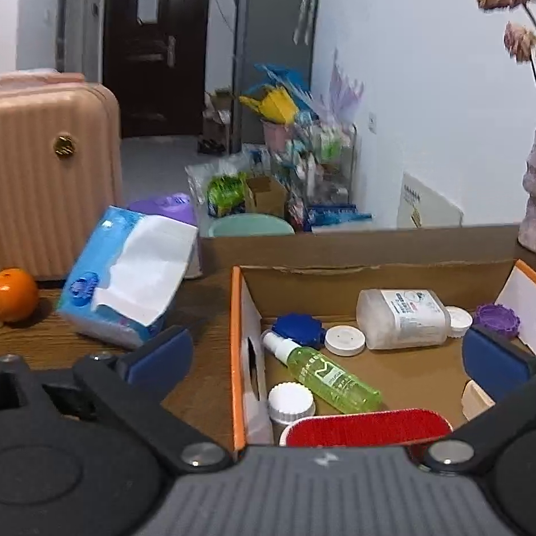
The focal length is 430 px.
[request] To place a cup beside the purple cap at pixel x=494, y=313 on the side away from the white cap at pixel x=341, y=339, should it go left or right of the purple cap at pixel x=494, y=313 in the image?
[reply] Right.
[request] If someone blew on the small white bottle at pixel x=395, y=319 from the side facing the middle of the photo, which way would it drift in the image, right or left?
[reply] Right.
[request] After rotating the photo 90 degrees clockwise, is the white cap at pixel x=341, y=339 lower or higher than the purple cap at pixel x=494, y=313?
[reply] Higher.
